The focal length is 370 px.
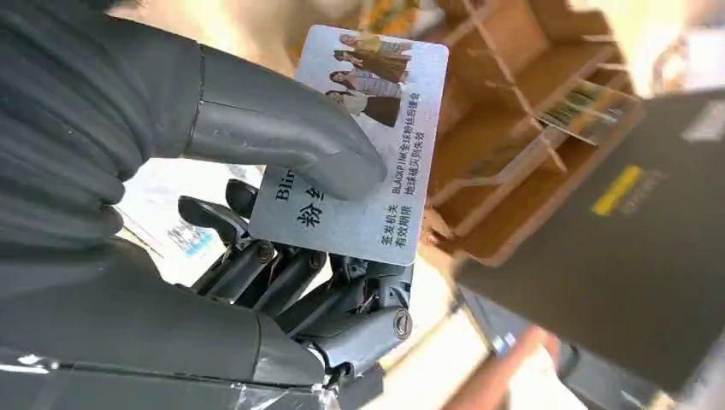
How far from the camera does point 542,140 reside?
29.6 centimetres

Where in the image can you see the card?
(405, 145)
